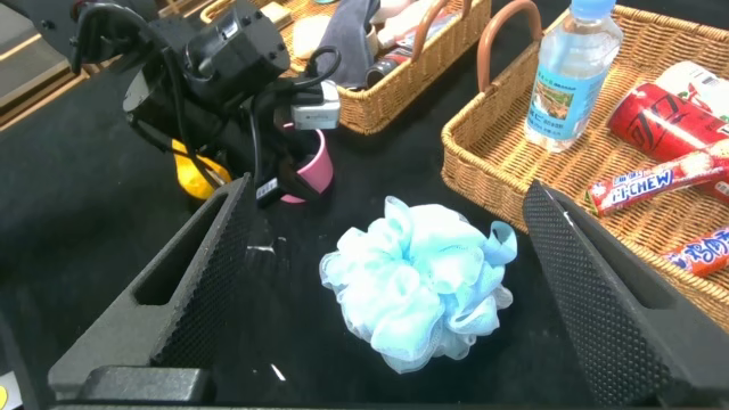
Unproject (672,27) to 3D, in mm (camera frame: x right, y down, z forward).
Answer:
(364, -211, 428)

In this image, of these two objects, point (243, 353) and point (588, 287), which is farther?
point (243, 353)

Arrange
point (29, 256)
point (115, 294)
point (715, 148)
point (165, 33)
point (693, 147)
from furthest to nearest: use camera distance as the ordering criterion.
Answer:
point (29, 256) > point (115, 294) > point (693, 147) > point (715, 148) > point (165, 33)

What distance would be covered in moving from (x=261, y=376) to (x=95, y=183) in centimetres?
40.2

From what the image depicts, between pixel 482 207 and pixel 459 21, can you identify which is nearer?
pixel 482 207

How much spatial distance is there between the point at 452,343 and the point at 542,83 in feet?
0.870

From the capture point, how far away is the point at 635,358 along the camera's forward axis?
75mm

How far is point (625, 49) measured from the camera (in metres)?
0.474

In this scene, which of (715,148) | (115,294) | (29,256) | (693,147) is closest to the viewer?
(715,148)

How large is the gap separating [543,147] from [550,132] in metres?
0.026

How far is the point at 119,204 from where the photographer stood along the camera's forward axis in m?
0.505

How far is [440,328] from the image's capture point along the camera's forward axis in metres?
0.275

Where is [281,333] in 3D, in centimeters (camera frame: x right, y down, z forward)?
(-7.9, 12.4, 36.6)

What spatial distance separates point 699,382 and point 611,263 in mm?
35

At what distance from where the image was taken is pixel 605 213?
0.362 m

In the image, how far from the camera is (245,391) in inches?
13.46

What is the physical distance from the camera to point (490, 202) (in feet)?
1.287

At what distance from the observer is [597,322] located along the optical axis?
87 mm

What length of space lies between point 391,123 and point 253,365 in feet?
1.103

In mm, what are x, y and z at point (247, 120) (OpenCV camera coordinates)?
(-98, -76, 319)

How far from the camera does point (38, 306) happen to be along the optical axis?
1.435 ft

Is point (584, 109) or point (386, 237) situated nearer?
point (386, 237)

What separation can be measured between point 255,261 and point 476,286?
24.8cm
